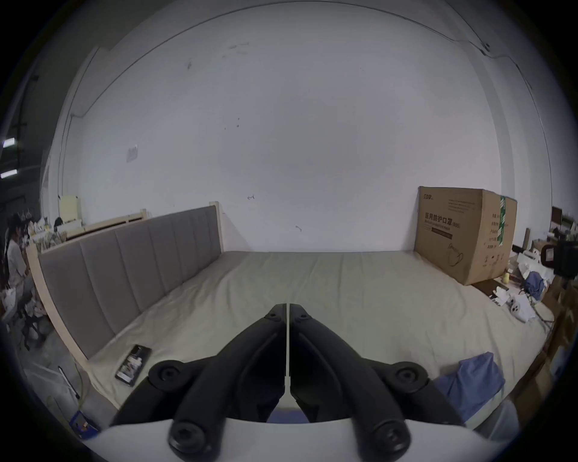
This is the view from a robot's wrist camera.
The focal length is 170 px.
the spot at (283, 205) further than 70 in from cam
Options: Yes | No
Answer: No
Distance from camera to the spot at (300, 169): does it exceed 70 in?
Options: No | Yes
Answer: No
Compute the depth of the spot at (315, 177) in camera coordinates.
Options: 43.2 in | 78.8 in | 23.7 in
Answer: 43.2 in
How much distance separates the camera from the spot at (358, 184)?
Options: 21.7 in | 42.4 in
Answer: 42.4 in
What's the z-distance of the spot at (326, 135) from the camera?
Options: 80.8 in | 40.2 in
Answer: 40.2 in
